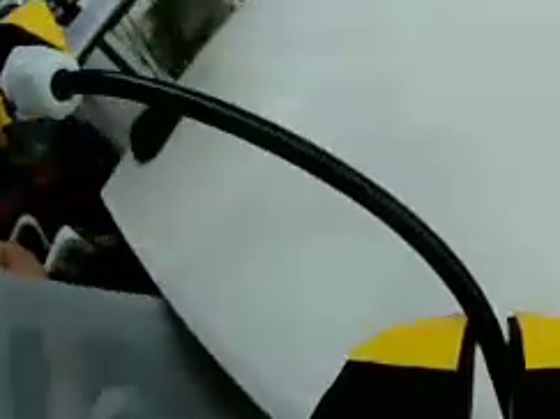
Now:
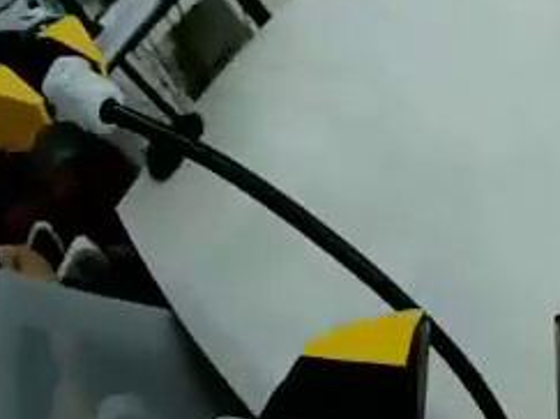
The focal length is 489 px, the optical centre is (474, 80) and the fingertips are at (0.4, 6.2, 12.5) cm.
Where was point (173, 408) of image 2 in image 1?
[172, 400]
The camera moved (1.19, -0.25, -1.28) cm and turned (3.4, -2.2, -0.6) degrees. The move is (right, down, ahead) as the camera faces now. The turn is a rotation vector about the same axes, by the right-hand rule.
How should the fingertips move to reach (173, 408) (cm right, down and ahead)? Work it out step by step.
In image 1: (172, 400)
Lens distortion: too large to triangulate
Depth by eye ≈ 21.5 cm
Right of the camera ≈ -19.3 cm
Down from the camera ≈ 21.1 cm
Offset = (right, down, depth) - fingertips = (-19.3, 21.1, 21.5) - (0.4, 6.2, 12.5) = (-19.7, 14.9, 9.0) cm
If I closed now, would that point be between the fingertips? no
